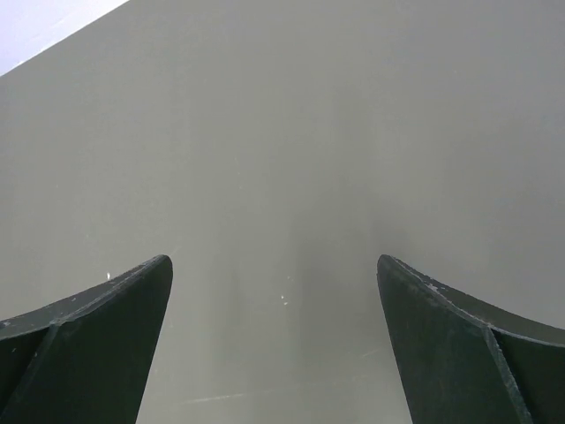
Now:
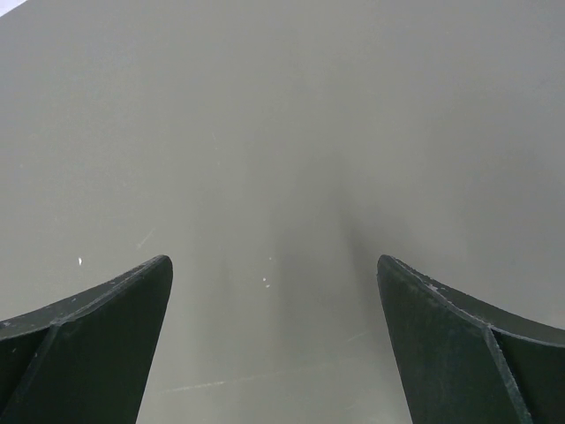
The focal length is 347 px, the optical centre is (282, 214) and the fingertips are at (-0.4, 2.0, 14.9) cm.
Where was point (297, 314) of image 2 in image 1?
[311, 328]
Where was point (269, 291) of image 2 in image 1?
[285, 304]
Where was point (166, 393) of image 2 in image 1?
[185, 404]
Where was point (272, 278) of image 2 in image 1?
[288, 292]
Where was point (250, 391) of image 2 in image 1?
[265, 404]
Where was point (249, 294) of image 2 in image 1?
[265, 307]
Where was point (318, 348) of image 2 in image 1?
[333, 363]
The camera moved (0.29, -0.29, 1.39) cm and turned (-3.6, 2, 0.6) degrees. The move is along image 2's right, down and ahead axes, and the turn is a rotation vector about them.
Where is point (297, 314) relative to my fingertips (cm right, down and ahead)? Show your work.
Match in image 1: (311, 328)
Lens distortion: small
Without the rotation = (311, 328) rotated by (3.6, -2, -0.6) degrees = (299, 304)
Shift in y = 304 − 314 = -10 px
Pixels from centre = 304 − 214 = 90 px
Depth = (focal length × move down − pixels from centre × move ahead) / shift = (347 × (-0.29) − 90 × 1.39) / (-10) = (-100.63 − 125.1) / (-10) = -225.73 / (-10) = 22.6 cm
Right of the camera = (x − centre x) × depth / focal length = (297 − 282) × 22.6 / 347 = 1.0 cm
Down from the camera = (y − centre y) × depth / focal length = (314 − 214) × 22.6 / 347 = 6.5 cm
Offset = (right, down, depth) − fingertips = (1.0, 6.5, 22.6) − (-0.4, 2.0, 14.9) = (1.4, 4.5, 7.7) cm
Between the fingers? no
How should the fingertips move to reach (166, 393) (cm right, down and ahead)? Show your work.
Match in image 1: (185, 404)
Lens distortion: small
Without the rotation = (185, 404) rotated by (3.6, -2, -0.6) degrees = (177, 379)
Shift in y = 379 − 393 = -14 px
Pixels from centre = 379 − 214 = 165 px
Depth = (focal length × move down − pixels from centre × move ahead) / shift = (347 × (-0.29) − 165 × 1.39) / (-14) = (-100.63 − 229.35) / (-14) = -329.98 / (-14) = 23.6 cm
Right of the camera ≈ -8.0 cm
Down from the camera ≈ 12.3 cm
Offset = (right, down, depth) − fingertips = (-8.0, 12.3, 23.6) − (-0.4, 2.0, 14.9) = (-7.6, 10.3, 8.7) cm
Between the fingers? no
